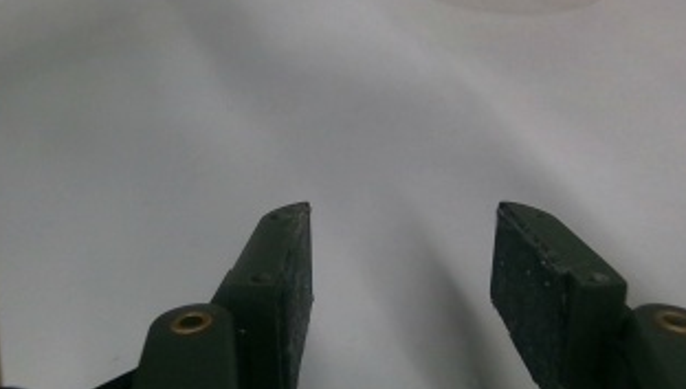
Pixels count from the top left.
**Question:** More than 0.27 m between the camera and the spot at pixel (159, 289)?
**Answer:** no

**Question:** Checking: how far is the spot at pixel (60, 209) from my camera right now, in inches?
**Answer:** 7.3 in

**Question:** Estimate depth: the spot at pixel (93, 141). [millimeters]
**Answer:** 202 mm

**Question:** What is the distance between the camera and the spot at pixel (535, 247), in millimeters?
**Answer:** 81 mm

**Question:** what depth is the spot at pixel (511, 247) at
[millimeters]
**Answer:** 91 mm

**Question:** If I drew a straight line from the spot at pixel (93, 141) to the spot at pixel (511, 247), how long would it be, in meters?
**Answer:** 0.178 m

